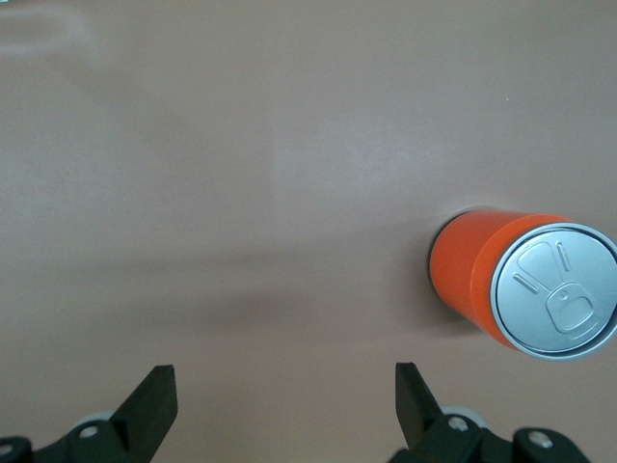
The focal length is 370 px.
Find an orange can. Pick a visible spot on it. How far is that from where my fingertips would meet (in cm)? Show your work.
Where the fingertips would meet: at (286, 368), depth ≈ 16.4 cm
Orange can: at (532, 277), depth ≈ 43.4 cm
Forward = object depth - fingertip depth = 43.4 - 16.4 = 27.0 cm
Right of the fingertips ≈ 27.0 cm
Down from the fingertips ≈ -0.8 cm
Straight-line distance = √(forward² + right² + down²) = √(27.0² + 27.0² + (-0.8)²) = 38.2 cm
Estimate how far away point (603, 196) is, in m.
0.62
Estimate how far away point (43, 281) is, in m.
0.64
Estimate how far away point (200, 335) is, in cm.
65.2
